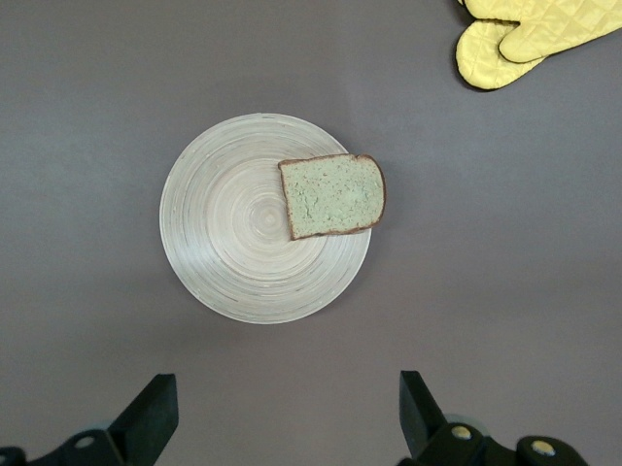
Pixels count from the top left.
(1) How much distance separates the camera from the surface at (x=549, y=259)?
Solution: About 58.1 cm.
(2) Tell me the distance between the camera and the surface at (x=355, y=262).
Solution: The surface at (x=355, y=262) sits about 54.6 cm away.
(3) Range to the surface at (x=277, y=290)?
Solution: 56.4 cm, roughly.
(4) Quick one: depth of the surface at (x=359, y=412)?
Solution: Roughly 60.6 cm from the viewpoint.
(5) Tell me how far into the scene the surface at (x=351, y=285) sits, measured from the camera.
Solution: That's 58.7 cm.
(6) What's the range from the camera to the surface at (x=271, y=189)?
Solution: Depth: 55.9 cm.
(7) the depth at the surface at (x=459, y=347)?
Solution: Its depth is about 59.5 cm.
